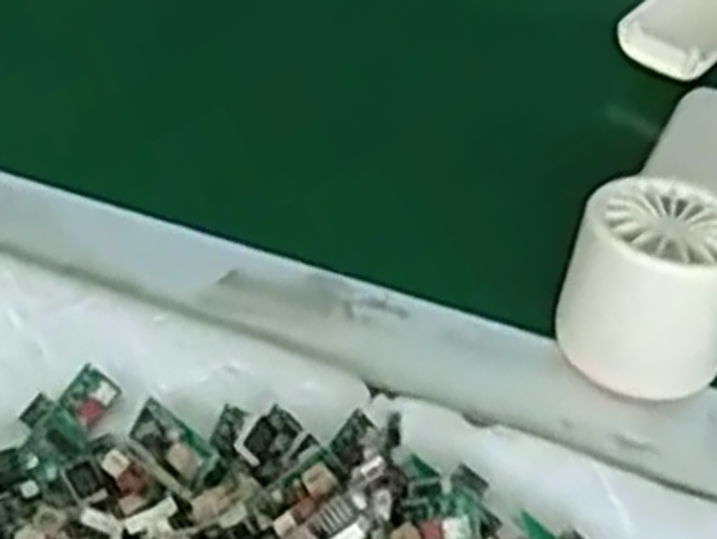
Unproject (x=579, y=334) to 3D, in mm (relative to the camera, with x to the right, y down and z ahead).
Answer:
(75, 22, 386)

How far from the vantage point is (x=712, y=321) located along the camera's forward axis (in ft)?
1.18

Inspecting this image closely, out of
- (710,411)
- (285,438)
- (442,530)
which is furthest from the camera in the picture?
(710,411)

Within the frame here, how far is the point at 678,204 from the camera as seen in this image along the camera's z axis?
375 mm

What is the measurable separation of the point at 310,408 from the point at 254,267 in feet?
0.23

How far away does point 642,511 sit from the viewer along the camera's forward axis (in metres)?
0.34

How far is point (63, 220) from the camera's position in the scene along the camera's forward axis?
0.43 metres

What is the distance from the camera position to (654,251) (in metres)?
0.35

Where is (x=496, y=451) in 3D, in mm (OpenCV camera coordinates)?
(43, 56, 354)

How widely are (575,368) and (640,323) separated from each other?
3.6 centimetres

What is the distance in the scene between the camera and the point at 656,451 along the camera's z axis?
0.37 metres

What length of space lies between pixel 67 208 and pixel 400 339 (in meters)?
0.14

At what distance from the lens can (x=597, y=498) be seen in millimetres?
345

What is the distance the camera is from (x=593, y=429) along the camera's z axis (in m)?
0.38

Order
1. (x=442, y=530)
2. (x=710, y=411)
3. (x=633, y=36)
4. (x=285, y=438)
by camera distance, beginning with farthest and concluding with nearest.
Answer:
(x=633, y=36) → (x=710, y=411) → (x=285, y=438) → (x=442, y=530)

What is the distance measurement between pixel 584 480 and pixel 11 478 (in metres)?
0.17

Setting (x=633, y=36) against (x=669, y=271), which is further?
(x=633, y=36)

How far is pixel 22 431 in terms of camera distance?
1.137 ft

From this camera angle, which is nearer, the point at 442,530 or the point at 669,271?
the point at 442,530

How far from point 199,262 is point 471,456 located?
128 mm

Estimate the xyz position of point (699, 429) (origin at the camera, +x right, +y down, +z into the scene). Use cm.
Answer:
(11.2, 5.2, 37.6)

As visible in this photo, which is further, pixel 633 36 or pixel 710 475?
pixel 633 36

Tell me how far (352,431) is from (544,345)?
85 millimetres
